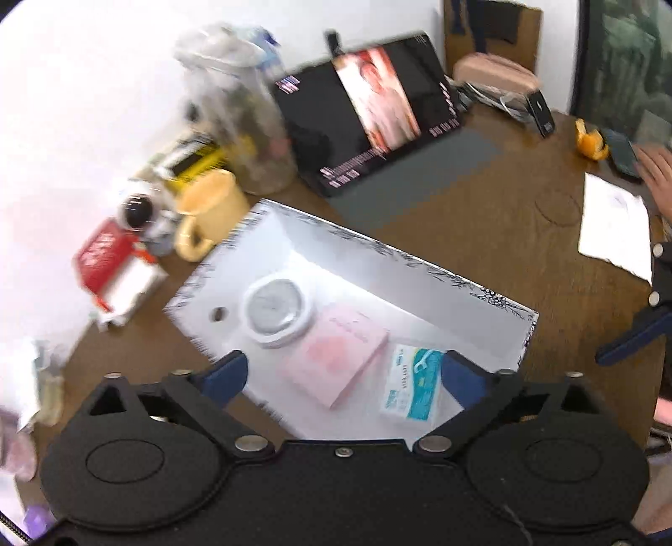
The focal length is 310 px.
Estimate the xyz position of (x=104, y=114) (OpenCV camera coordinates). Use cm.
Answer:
(-36.4, -24.9, 32.4)

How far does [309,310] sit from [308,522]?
0.315 m

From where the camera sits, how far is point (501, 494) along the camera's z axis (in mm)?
38

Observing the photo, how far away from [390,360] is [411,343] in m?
0.029

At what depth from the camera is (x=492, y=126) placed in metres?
0.506

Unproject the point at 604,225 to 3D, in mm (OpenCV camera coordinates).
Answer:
(387, -76, 336)

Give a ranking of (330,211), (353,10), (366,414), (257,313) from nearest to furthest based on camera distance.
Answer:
(366,414) → (257,313) → (330,211) → (353,10)

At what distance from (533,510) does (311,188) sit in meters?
0.462

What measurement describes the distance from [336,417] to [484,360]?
0.161m

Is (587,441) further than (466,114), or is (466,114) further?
(466,114)

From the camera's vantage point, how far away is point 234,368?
12.7cm

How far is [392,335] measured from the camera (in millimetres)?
326

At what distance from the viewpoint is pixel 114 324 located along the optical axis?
439 mm

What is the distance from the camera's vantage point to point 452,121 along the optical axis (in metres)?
0.455

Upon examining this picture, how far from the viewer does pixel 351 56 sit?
1.154 ft

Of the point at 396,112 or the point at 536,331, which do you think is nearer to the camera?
the point at 536,331

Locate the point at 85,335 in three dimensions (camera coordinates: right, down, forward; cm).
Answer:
(-49.4, 11.3, 44.4)

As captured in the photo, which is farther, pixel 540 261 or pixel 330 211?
pixel 330 211

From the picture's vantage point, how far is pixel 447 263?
1.217 ft

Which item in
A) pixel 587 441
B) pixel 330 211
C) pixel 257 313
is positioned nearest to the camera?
pixel 587 441

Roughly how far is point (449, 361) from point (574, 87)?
4.807 ft

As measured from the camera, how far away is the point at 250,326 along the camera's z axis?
0.344 meters

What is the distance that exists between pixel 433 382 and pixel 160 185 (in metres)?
0.495
